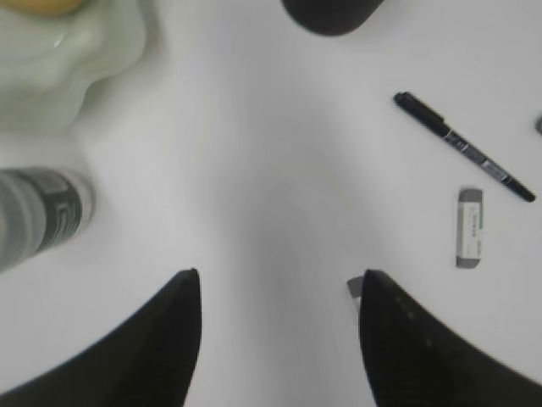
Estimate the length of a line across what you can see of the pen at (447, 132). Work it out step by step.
Real size ≈ 14.1 cm
Opposite edges: (397, 93), (534, 199)
Size in pixels = √((534 - 397)² + (199 - 93)²) = 173 px
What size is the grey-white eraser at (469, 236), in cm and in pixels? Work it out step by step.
Real size ≈ 6.4 cm
Opposite edges: (468, 268), (471, 188)
Size in pixels = √((471 - 468)² + (268 - 188)²) = 80 px
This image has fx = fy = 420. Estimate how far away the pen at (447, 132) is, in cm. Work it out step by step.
Distance = focal length × real size / size in pixels = 420 × 14.1 / 173 = 34.2 cm
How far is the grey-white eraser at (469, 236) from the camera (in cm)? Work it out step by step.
Distance = focal length × real size / size in pixels = 420 × 6.4 / 80 = 33.6 cm
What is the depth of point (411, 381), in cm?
8.2
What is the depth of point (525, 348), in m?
0.349
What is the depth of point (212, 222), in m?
0.320
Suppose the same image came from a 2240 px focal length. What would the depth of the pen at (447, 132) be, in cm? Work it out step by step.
Distance = focal length × real size / size in pixels = 2240 × 14.1 / 173 = 182.6 cm
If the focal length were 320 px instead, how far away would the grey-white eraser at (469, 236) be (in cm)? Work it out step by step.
Distance = focal length × real size / size in pixels = 320 × 6.4 / 80 = 25.6 cm
